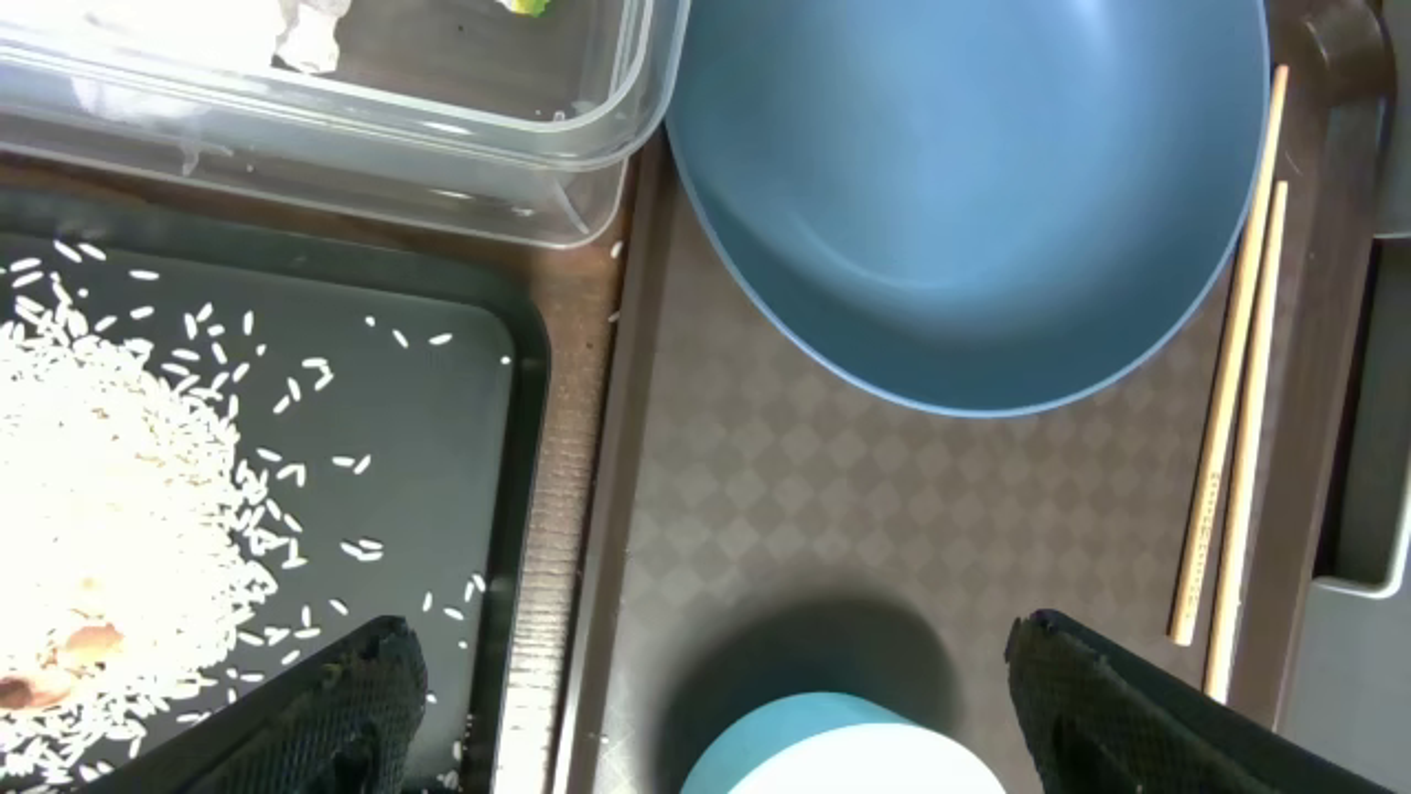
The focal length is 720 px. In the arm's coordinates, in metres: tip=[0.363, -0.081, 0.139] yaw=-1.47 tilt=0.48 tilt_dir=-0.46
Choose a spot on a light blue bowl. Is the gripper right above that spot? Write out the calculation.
Light blue bowl: at (966, 162)
Going straight down, the gripper lands at: (588, 476)
Offset right in the picture ≈ 0.137 m
Offset up in the picture ≈ 0.113 m
Picture right, in the arm's axes = (cos(yaw), sin(yaw)) = (cos(-1.47), sin(-1.47)) = (0.101, -0.995)
Picture up, in the arm's axes = (-sin(yaw), cos(yaw)) = (0.995, 0.101)
Move = offset right × picture right + offset up × picture up = 0.137 × (0.101, -0.995) + 0.113 × (0.995, 0.101) = (0.126, -0.125) m
Target = tip + move = (0.363, -0.081) + (0.126, -0.125) = (0.489, -0.206) m
Distance to move = √(0.126² + (-0.125)²) = 0.177 m
Lined up (within 0.02 m)? 0.177 ≥ 0.02, so no
